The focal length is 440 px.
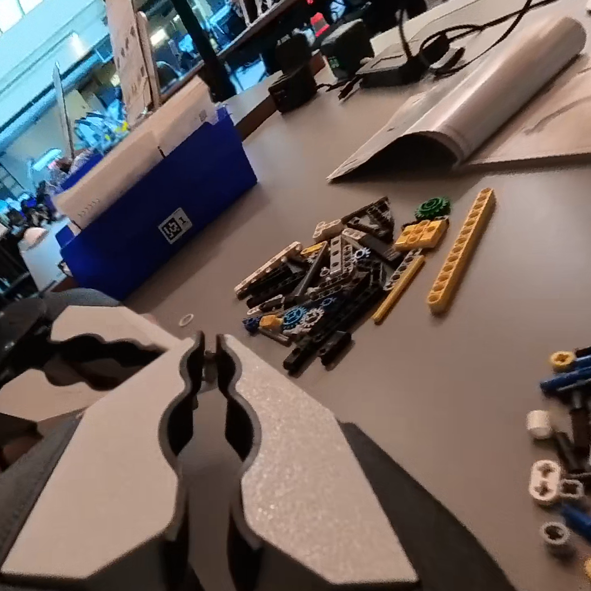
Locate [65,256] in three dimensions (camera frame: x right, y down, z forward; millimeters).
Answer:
(-291, -46, 514)

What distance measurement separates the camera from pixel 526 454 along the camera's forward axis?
0.171 m

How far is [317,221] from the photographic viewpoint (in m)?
0.436

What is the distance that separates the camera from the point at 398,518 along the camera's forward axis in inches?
2.84

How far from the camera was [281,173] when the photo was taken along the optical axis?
61.7cm

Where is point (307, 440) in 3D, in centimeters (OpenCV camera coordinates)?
(0.2, 3.0, 8.8)

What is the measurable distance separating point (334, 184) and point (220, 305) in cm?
17.7

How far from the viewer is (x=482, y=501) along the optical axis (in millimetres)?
163

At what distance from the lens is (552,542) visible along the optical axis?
13.6 centimetres

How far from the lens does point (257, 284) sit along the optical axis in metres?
0.379

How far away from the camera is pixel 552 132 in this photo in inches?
13.20

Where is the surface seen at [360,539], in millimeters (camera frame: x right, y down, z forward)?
(10, 39, 67)

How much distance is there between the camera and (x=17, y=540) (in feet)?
0.181
